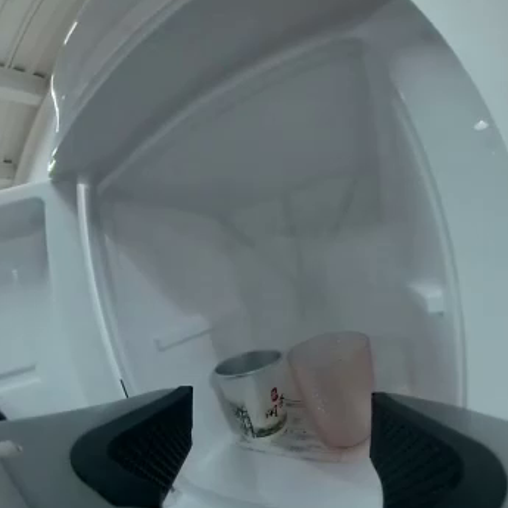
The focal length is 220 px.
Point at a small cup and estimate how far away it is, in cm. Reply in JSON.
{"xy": [251, 377], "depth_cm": 21.5}
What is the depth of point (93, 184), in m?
0.159
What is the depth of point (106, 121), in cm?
11.2
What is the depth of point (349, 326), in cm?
26.5
